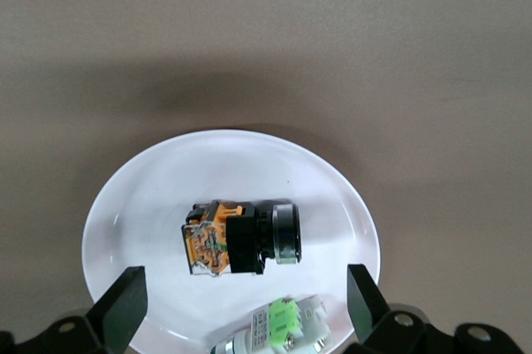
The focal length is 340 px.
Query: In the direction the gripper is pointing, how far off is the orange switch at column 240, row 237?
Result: 0.030m
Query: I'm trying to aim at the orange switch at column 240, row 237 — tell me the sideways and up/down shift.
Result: 0.005m to the left, 0.005m up
